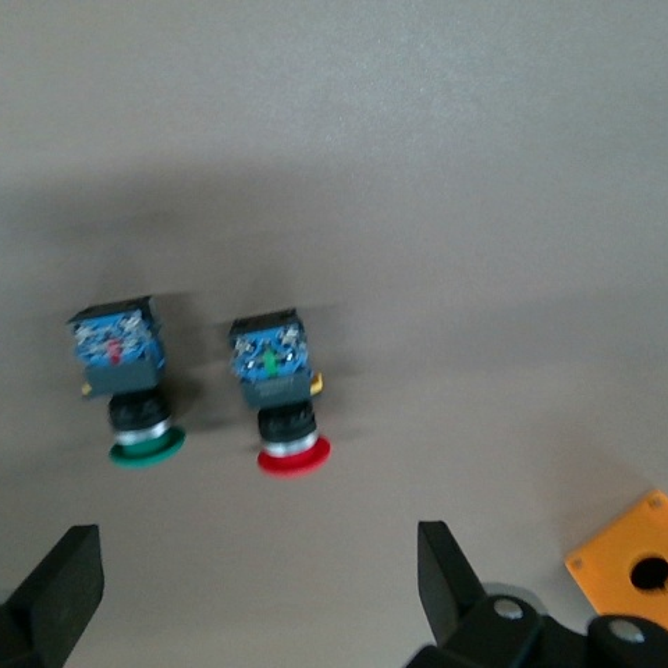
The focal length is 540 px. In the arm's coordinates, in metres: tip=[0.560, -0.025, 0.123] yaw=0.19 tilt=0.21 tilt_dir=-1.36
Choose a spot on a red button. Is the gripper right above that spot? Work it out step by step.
Red button: at (290, 401)
Where the gripper would land: (269, 392)
Error right in the picture ≈ 0.010 m
Error up in the picture ≈ -0.005 m
Picture right, in the arm's axes = (cos(yaw), sin(yaw)) = (cos(0.19), sin(0.19)) = (0.982, 0.189)
Picture up, in the arm's axes = (-sin(yaw), cos(yaw)) = (-0.189, 0.982)
Move = error right × picture right + error up × picture up = 0.010 × (0.982, 0.189) + (-0.005) × (-0.189, 0.982) = (0.011, -0.003) m
Goal = tip + move = (0.560, -0.025) + (0.011, -0.003) = (0.571, -0.028) m
Distance to move = √(0.011² + (-0.003)²) = 0.011 m
Lined up (within 0.02 m)? 0.011 < 0.02, so yes
